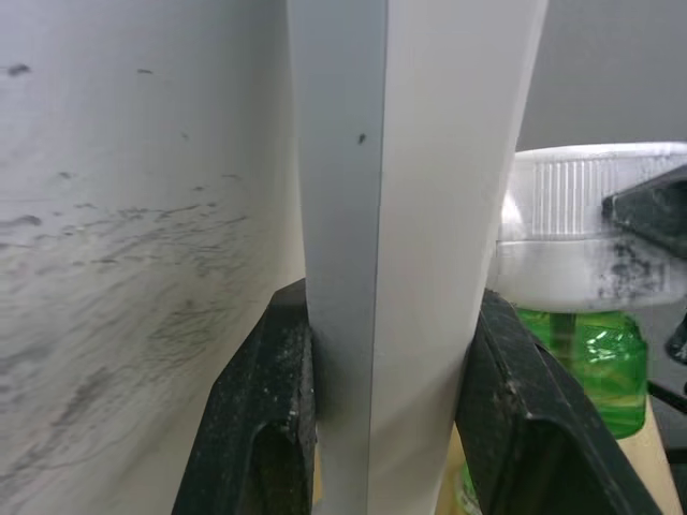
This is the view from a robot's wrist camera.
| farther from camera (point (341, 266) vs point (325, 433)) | Point (325, 433) |
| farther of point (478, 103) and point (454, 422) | Point (454, 422) |
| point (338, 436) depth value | 3.2 inches |
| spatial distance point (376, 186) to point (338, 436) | 2.0 inches |
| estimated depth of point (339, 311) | 2.6 inches |
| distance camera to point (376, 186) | 2.2 inches |
